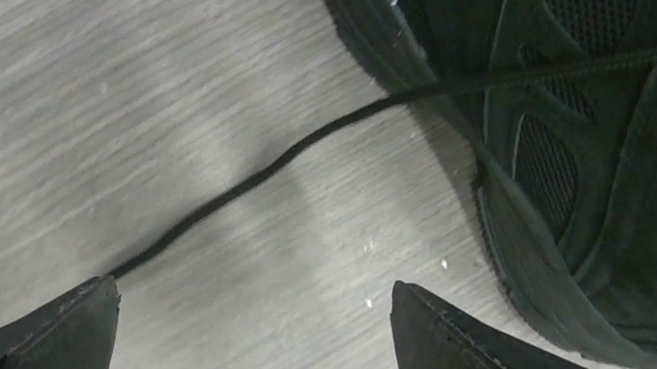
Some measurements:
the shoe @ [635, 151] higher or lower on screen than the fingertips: higher
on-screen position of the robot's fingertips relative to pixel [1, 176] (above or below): below
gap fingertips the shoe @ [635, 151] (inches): 4.1
